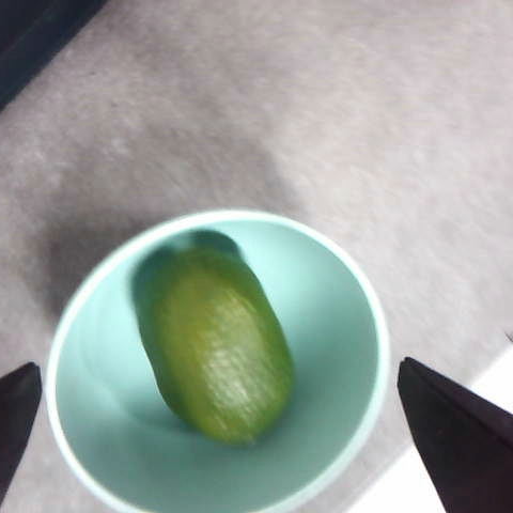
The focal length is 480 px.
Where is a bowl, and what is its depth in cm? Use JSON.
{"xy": [172, 465], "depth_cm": 19.6}
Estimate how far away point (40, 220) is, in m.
0.199
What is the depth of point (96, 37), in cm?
18.8
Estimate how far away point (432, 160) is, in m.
0.224
